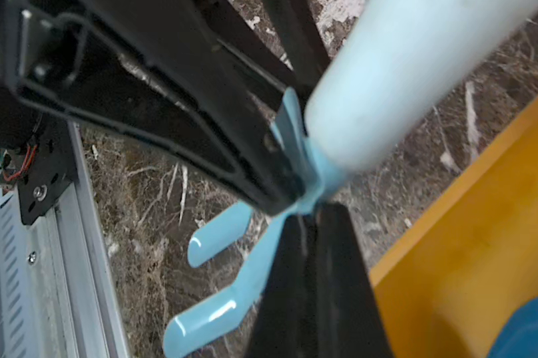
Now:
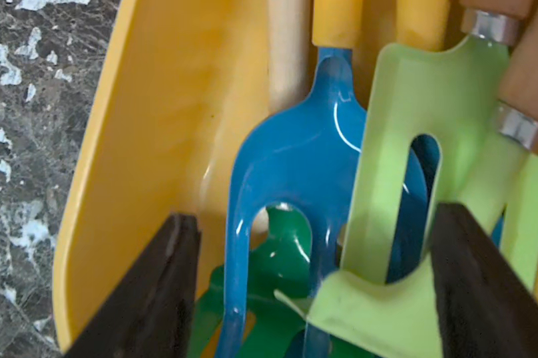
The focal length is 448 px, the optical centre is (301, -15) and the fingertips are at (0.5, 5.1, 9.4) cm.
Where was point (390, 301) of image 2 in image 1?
out of view
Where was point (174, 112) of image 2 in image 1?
[467, 225]
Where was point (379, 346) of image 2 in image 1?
out of view
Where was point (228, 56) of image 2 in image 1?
[526, 202]
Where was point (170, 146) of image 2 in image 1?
[450, 248]
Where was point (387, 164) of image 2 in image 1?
out of view
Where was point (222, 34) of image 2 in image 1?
[532, 183]
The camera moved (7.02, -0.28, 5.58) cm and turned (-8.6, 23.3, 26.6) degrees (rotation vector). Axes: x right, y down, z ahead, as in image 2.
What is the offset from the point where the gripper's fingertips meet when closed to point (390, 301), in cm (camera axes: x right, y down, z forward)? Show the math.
Match in image 1: out of view, so can't triangulate
Depth by eye ≈ 13.2 cm
Right of the camera ≈ 2.6 cm
Down from the camera ≈ 8.7 cm
From the fingertips = (right, down, depth) - fingertips = (2.6, 8.7, 13.2) - (0.5, 5.1, 9.4) = (2.1, 3.6, 3.8) cm
Between the fingers? no
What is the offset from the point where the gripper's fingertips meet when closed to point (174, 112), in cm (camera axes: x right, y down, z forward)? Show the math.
Match in image 1: (467, 225)
Lens distortion: small
With the camera's turn undone = (467, 225) rotated by (8.6, -23.3, -26.6) degrees = (342, 83)
Shift in x = 342 - 174 = 168 px
Pixels from centre = 342 - 301 = 41 px
Depth = (focal length * move right - pixels from centre * move ahead) / shift = (448 * 7.02 - 41 * 5.58) / 168 = (3144.96 - 228.78) / 168 = 2916.18 / 168 = 17.4 cm
Right of the camera ≈ -4.9 cm
Down from the camera ≈ 4.6 cm
From the fingertips = (right, down, depth) - fingertips = (-4.9, 4.6, 17.4) - (0.5, 5.1, 9.4) = (-5.4, -0.5, 8.0) cm
Between the fingers? no
